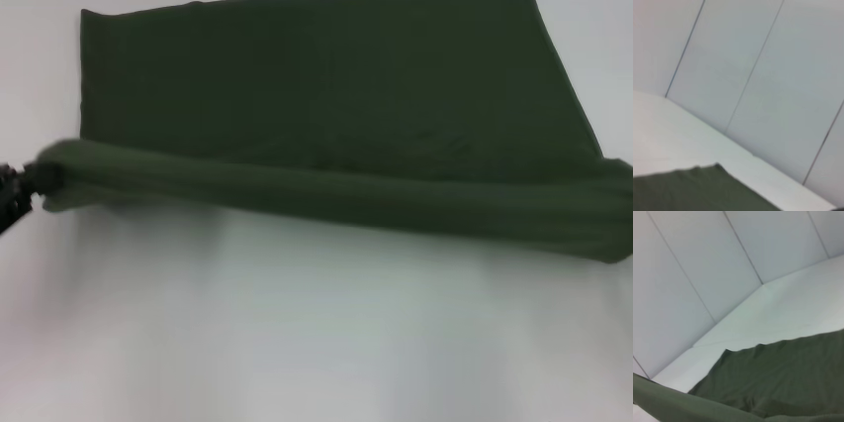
How far is the pale wall panels @ (678, 268) from where the picture was taken?
1) 116.1 centimeters 2) 236.3 centimeters
1) 116.1 centimeters

How far does the camera sit from pixel (641, 326)?
1) 65.1 centimeters 2) 101.5 centimeters 3) 41.7 centimeters
2) 101.5 centimeters

Please tell me the depth of pixel (810, 224) as seen from the camera.
1) 113.3 centimeters 2) 163.6 centimeters 3) 236.2 centimeters 4) 341.1 centimeters
1) 113.3 centimeters

Compare the depth of pixel (715, 312) and pixel (650, 374); which is closer to the camera?
1) pixel (650, 374) 2) pixel (715, 312)
1) pixel (650, 374)

